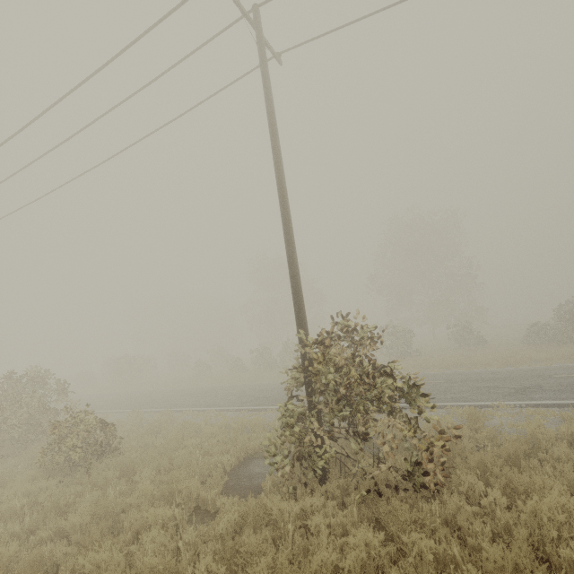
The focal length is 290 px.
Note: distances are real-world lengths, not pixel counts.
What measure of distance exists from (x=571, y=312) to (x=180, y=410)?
91.5ft

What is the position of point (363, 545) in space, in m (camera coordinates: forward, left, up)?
(4.07, -1.09, -3.67)

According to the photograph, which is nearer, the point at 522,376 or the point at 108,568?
the point at 108,568

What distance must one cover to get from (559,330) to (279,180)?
2488cm

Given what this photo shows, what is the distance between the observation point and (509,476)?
514 cm

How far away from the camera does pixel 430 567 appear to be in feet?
12.6

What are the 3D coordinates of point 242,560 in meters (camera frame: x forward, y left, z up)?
(4.39, 0.68, -4.19)

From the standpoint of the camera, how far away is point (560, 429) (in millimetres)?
6840

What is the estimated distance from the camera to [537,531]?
3.97 metres

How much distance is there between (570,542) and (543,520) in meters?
0.32

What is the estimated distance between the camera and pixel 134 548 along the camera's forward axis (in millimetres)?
5023

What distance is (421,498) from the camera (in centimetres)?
575

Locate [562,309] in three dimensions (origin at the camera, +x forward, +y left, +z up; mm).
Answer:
(22562, -21681, -1798)

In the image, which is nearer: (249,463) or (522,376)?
(249,463)

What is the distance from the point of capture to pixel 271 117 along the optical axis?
289 inches

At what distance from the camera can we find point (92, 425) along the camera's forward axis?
842 centimetres

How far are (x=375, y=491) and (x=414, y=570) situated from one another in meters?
1.27

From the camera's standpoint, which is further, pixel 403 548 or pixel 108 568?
pixel 403 548

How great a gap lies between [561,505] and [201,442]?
9.25 metres

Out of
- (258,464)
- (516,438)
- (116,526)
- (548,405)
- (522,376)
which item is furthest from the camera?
(522,376)

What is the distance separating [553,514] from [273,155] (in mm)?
8493

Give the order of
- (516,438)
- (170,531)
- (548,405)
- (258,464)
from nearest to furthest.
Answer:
(170,531), (516,438), (258,464), (548,405)
